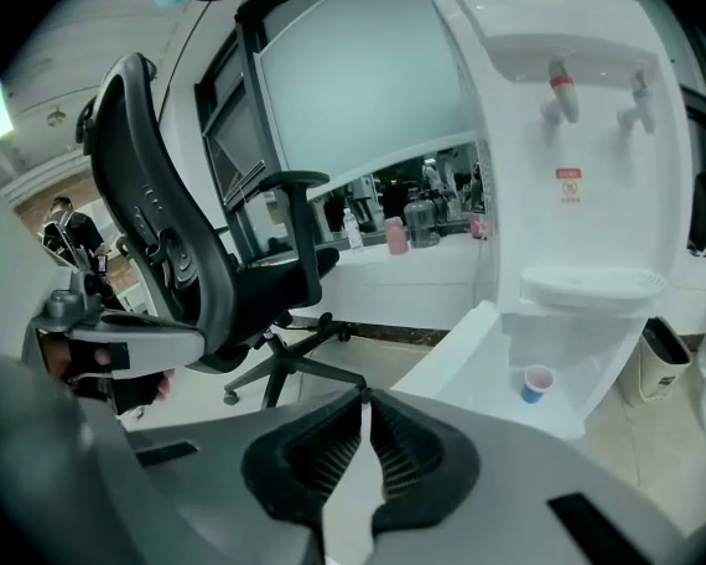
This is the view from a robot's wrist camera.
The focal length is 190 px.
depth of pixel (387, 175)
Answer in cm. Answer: I'd estimate 86.6 centimeters.
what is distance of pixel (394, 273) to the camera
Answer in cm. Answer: Around 64.4 centimeters.
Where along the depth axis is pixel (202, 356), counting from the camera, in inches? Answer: It's roughly 12.8 inches from the lens.
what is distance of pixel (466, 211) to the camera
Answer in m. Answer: Depth: 0.736 meters.
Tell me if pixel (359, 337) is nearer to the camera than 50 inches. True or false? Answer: true
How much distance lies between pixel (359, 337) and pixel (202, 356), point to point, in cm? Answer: ~67.0 centimeters
